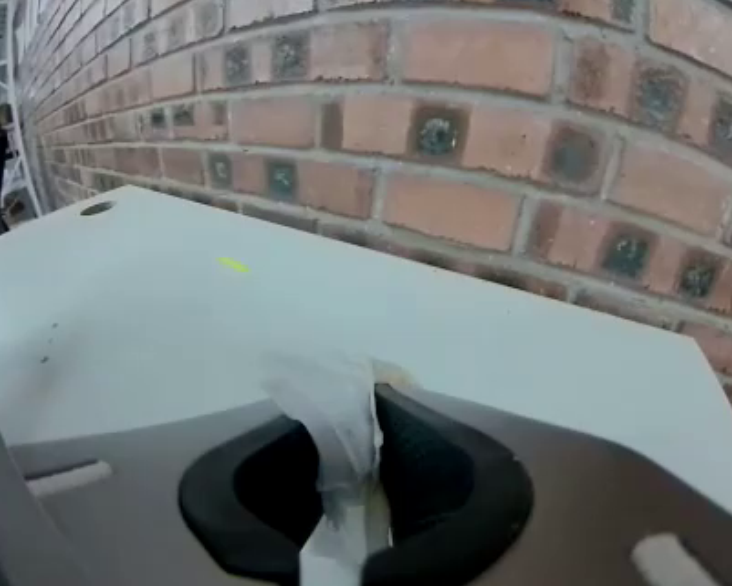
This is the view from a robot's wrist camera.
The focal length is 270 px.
Q1. Using depth, how far is the point at x=214, y=41 from the point at x=426, y=92 in m? Tell me briefly.
A1. Looks like 0.245 m.

Q2. Depth estimate for the point at x=479, y=99, please. Measure in m. Tell me briefly.
A2. Approximately 0.158 m.

Q3. Q: distance between the point at x=499, y=303 and the point at x=249, y=170 in m? Tell me briefly.
A3. approx 0.285 m

Q4. Of the two, the point at x=499, y=303 and the point at x=249, y=170, which one is farther back? Tell me briefly.
A4. The point at x=249, y=170 is further away.

Q5. How far is it from the point at x=479, y=99 over to the point at x=145, y=422 in m? Tell me briefly.
A5. My estimate is 0.277 m.

